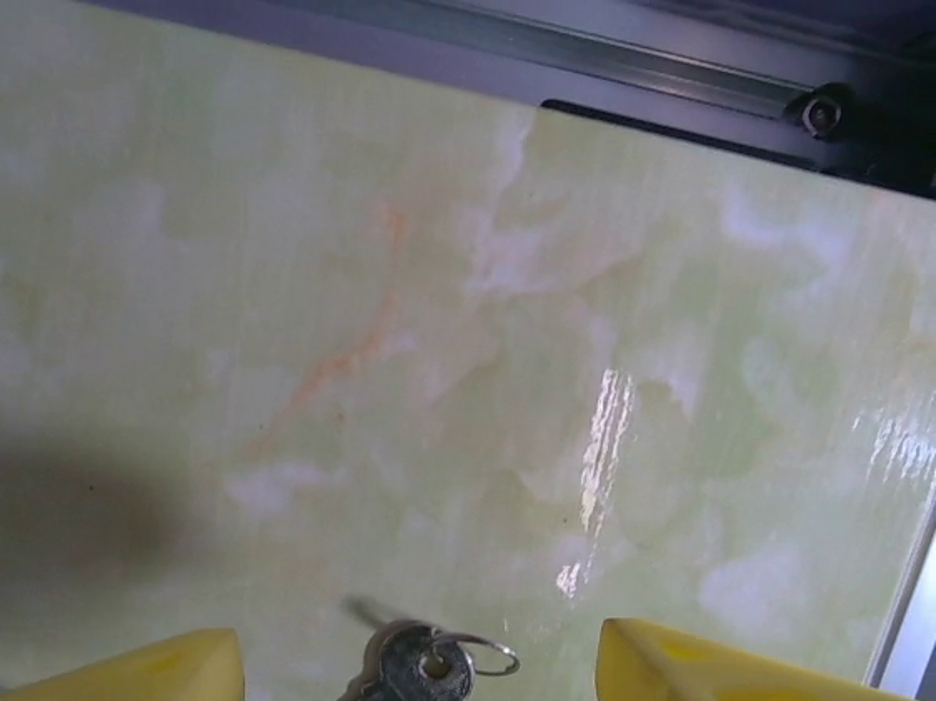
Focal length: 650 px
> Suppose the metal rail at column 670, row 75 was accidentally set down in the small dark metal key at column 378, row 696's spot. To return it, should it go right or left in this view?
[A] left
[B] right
[B] right
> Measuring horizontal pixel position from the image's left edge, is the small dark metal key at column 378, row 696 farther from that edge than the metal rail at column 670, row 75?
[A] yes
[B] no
[B] no
